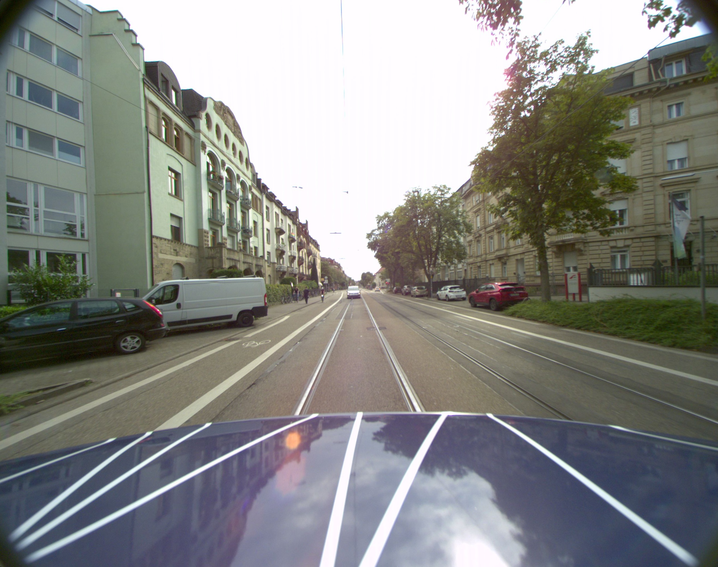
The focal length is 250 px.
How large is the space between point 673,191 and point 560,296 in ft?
35.1

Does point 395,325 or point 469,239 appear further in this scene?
point 469,239

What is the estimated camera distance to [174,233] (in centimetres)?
1919

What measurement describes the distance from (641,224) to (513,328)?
67.2ft

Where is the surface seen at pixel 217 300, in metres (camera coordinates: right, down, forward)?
(-5.90, 0.57, 10.37)

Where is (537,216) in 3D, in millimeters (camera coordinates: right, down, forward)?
(8278, -3274, 11767)

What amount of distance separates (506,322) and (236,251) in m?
22.5

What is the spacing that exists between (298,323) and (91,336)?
7277 millimetres

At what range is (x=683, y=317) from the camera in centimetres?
635

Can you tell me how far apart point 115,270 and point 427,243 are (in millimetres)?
26328

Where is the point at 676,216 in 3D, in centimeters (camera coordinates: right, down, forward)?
(1530, -339, 1222)

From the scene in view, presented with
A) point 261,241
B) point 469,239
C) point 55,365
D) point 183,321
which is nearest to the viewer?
point 55,365

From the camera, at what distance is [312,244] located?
248 feet

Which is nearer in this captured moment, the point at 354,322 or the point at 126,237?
the point at 354,322

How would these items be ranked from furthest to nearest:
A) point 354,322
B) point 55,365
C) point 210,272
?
point 210,272, point 354,322, point 55,365

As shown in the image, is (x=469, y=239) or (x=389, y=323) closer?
(x=389, y=323)

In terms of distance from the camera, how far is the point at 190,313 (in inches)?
384

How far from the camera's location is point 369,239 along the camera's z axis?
47.1 metres

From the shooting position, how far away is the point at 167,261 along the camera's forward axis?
1787cm

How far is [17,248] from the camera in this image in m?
13.3

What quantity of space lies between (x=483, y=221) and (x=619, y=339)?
32791 mm

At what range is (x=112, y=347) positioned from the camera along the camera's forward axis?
22.4 ft

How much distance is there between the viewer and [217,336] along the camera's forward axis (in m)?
9.82
